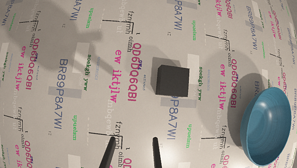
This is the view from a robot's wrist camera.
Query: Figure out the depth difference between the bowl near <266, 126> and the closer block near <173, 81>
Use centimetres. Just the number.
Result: 5.1
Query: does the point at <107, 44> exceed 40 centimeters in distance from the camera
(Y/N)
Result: N.
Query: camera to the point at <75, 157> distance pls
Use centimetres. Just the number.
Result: 24.2
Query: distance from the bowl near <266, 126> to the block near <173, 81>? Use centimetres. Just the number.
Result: 28.3
